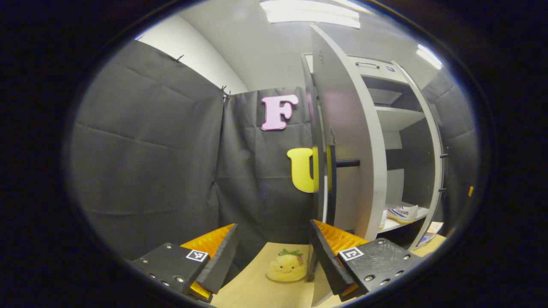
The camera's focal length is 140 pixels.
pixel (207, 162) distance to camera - 92.1 centimeters.
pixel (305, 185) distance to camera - 92.2 centimeters.
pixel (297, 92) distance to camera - 114.0 centimeters.
